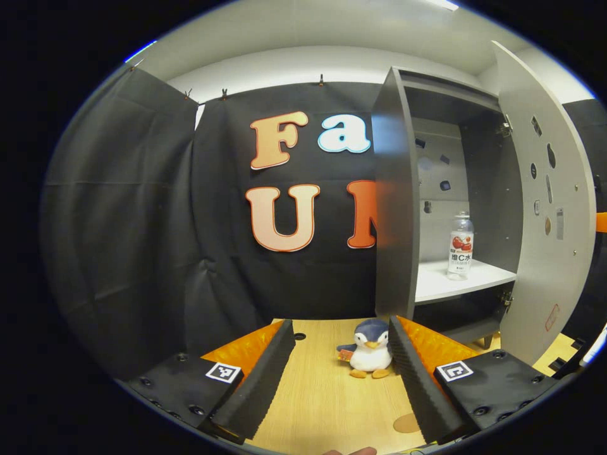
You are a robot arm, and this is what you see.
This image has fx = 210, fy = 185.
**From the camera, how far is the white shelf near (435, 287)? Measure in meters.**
Roughly 0.392 m

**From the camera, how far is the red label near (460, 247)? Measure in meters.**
Roughly 0.393 m

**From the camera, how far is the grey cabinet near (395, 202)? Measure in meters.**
Roughly 0.458 m

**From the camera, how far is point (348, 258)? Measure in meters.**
Roughly 0.857 m

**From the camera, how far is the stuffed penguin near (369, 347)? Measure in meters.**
Roughly 0.437 m

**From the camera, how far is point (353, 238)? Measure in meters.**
Roughly 0.840 m

